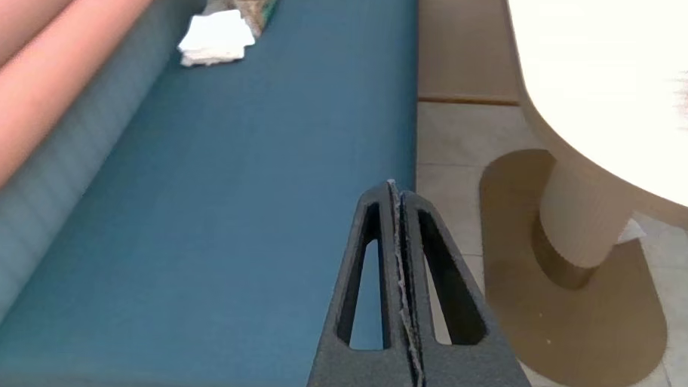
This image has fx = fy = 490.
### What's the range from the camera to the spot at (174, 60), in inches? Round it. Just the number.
41

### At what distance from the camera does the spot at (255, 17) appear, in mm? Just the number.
1087

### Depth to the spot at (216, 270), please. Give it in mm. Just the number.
671

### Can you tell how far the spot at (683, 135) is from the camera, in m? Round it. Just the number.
0.38

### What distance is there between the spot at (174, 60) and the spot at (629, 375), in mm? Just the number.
1171

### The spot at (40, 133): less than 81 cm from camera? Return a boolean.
True

